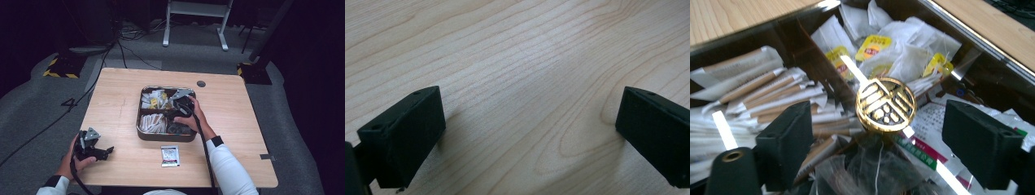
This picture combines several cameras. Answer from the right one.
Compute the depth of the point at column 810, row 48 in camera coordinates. 172 mm
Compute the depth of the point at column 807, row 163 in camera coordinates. 105 mm
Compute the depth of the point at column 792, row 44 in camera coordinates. 177 mm
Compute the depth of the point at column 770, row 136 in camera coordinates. 62 mm
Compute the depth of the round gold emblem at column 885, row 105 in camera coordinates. 94 mm
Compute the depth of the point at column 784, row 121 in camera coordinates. 71 mm
